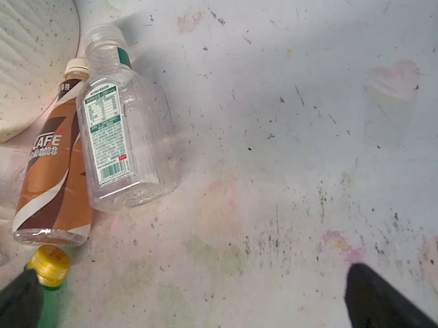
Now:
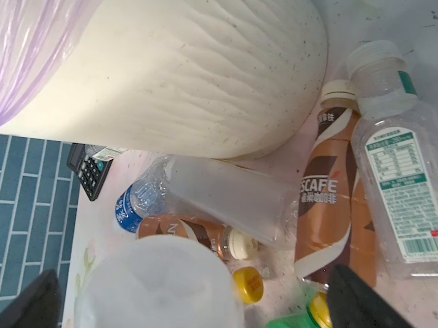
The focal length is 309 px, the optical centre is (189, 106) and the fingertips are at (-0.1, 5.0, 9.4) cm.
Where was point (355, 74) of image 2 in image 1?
[88, 50]
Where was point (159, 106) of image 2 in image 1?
out of view
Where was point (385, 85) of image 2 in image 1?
[105, 56]
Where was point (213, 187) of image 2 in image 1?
out of view
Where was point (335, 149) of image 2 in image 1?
[65, 111]
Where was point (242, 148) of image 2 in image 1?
out of view
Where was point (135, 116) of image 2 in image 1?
out of view
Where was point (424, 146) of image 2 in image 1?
[122, 96]
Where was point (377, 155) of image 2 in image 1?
[91, 106]
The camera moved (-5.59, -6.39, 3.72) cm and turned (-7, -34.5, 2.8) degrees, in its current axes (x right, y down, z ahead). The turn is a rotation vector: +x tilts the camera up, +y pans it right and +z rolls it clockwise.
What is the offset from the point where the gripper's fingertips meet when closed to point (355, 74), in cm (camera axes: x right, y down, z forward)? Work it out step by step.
In image 1: (88, 50)
Lens distortion: small
Corrected for the turn = (88, 50) rotated by (7, 34.5, -2.8) degrees = (276, 10)
Parallax in x = 276 - 355 = -79 px
Pixels from centre = 276 - 189 = 87 px
Depth = (focal length · move right - pixels from centre · move ahead) / parallax = (309 · (-5.59) - 87 · 3.72) / (-79) = (-1727.31 - 323.64) / (-79) = -2050.95 / (-79) = 26.0 cm
Right of the camera ≈ 13.9 cm
Down from the camera ≈ -2.5 cm
From the fingertips = (right, down, depth) - fingertips = (13.9, -2.5, 26.0) - (-0.1, 5.0, 9.4) = (14.0, -7.5, 16.6) cm
Between the fingers? no
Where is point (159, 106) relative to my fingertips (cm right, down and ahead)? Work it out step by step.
In image 1: out of view, so can't triangulate
Depth ≈ 23.3 cm
Right of the camera = (x - centre x) · depth / focal length = (159 - 189) · 23.3 / 309 = -2.3 cm
Down from the camera = (y - centre y) · depth / focal length = (106 - 106) · 23.3 / 309 = 0.0 cm
From the fingertips = (right, down, depth) - fingertips = (-2.3, 0.0, 23.3) - (-0.1, 5.0, 9.4) = (-2.2, -5.0, 13.9) cm
Between the fingers? no
